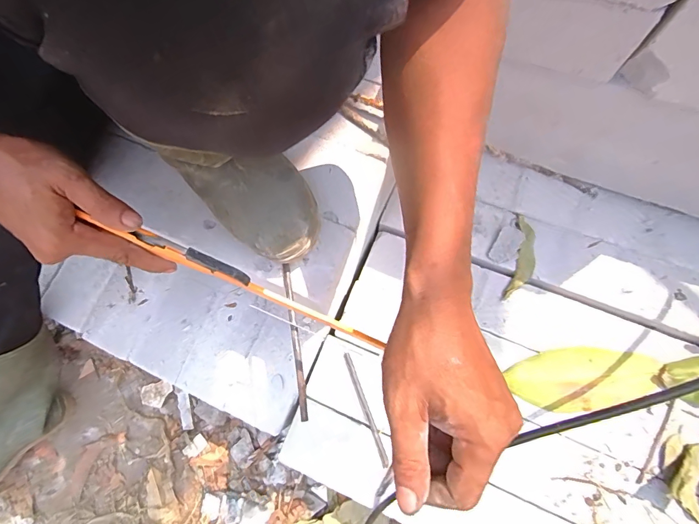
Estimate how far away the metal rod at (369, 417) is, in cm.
60.6
